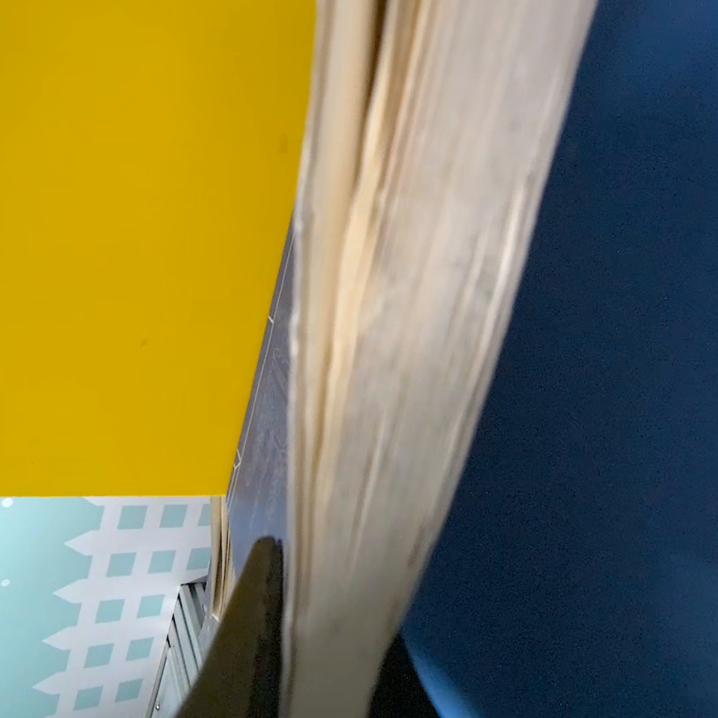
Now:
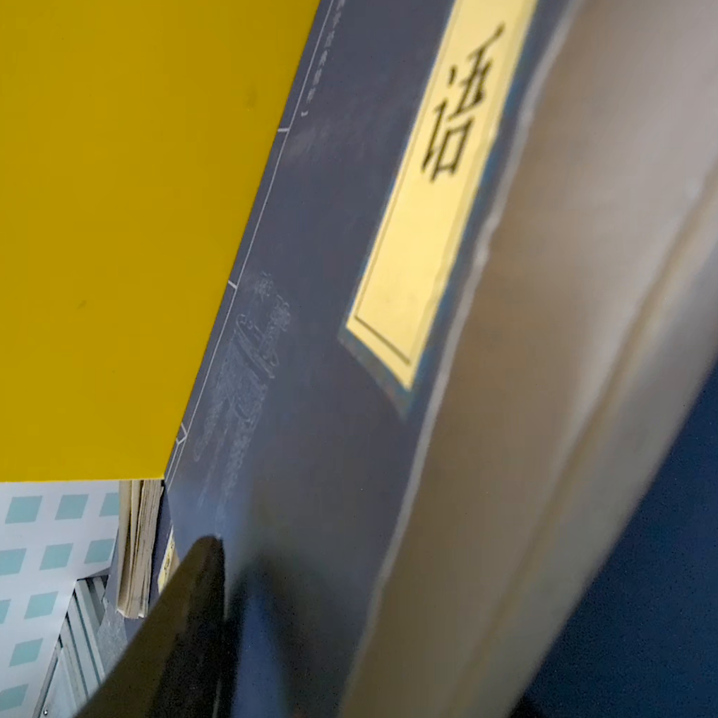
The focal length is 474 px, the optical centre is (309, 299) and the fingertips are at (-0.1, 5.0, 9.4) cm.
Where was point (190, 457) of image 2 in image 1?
[243, 482]
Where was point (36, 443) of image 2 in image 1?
[112, 461]
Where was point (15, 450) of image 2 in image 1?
[96, 468]
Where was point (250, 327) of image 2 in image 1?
[282, 360]
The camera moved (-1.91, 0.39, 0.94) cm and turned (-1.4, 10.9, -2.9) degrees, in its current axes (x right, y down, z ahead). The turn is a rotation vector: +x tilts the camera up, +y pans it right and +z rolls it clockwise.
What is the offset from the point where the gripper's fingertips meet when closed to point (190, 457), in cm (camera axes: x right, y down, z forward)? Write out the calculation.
In image 1: (243, 482)
Lens distortion: small
Without the rotation = (243, 482) rotated by (1.4, -10.9, 2.9) degrees = (139, 471)
Shift in x = 139 − 190 = -51 px
Pixels from centre = 139 − 309 = -170 px
Depth = (focal length × move right − pixels from centre × move ahead) / shift = (474 × (-1.91) − (-170) × 0.94) / (-51) = (-905.34 − (-159.8)) / (-51) = -745.54 / (-51) = 14.6 cm
Right of the camera ≈ -3.7 cm
Down from the camera ≈ 4.6 cm
From the fingertips = (right, down, depth) − fingertips = (-3.7, 4.6, 14.6) − (-0.1, 5.0, 9.4) = (-3.6, -0.4, 5.2) cm
Between the fingers? no
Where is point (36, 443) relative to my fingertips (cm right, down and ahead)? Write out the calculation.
In image 1: (112, 461)
Lens distortion: small
Without the rotation = (112, 461) rotated by (1.4, -10.9, 2.9) degrees = (-11, 451)
Shift in x = -11 − 36 = -47 px
Pixels from centre = -11 − 309 = -320 px
Depth = (focal length × move right − pixels from centre × move ahead) / shift = (474 × (-1.91) − (-320) × 0.94) / (-47) = (-905.34 − (-300.8)) / (-47) = -604.54 / (-47) = 12.9 cm
Right of the camera ≈ -7.5 cm
Down from the camera ≈ 3.7 cm
From the fingertips = (right, down, depth) − fingertips = (-7.5, 3.7, 12.9) − (-0.1, 5.0, 9.4) = (-7.4, -1.3, 3.5) cm
Between the fingers? no
